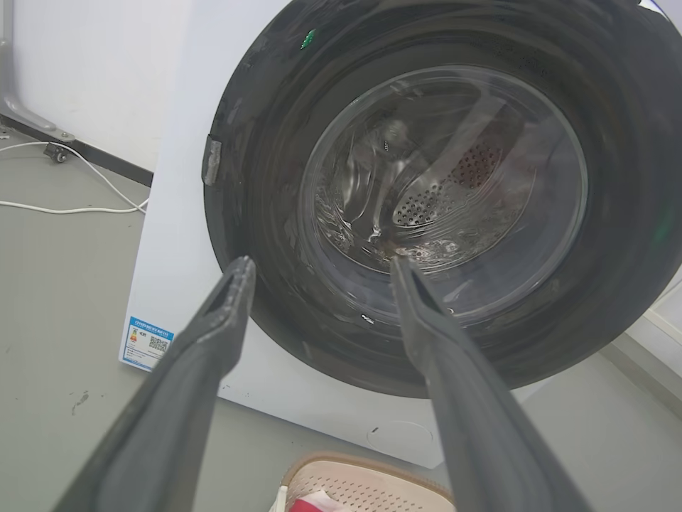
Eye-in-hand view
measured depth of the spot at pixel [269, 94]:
32.1 cm
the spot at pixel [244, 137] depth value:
34.2 cm
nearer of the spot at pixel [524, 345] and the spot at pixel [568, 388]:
The spot at pixel [524, 345]
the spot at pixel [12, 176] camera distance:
87.0 cm
